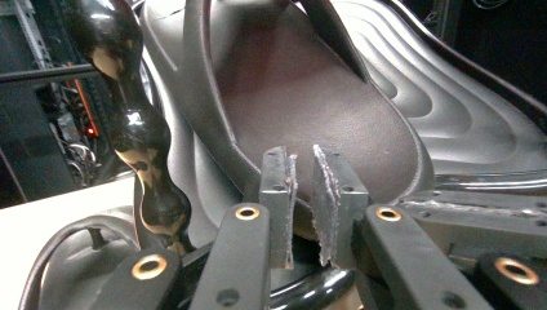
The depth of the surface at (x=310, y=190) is 113 mm.
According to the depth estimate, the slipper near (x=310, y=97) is 156 mm from the camera.
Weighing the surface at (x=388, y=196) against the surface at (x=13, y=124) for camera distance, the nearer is the surface at (x=388, y=196).
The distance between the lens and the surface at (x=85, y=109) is 1656 mm.
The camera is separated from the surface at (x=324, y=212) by 85 mm.
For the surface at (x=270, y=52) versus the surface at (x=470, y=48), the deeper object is the surface at (x=470, y=48).
